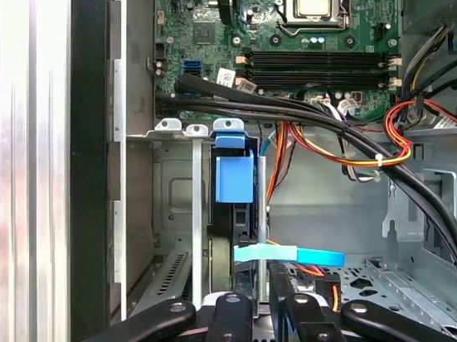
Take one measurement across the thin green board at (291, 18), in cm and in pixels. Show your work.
Actual size ≈ 23.7 cm
Endpoints: (164, 18), (397, 18)
Size in the image = 397 − 164 = 233 px
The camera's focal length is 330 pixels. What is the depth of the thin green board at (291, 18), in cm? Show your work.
Distance = focal length × actual size / size in the image = 330 × 23.7 / 233 = 33.6 cm
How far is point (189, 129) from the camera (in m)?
0.186
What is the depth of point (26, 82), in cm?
34.1
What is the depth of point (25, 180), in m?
0.342
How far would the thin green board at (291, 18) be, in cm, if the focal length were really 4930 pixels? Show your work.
Distance = focal length × actual size / size in the image = 4930 × 23.7 / 233 = 501.5 cm
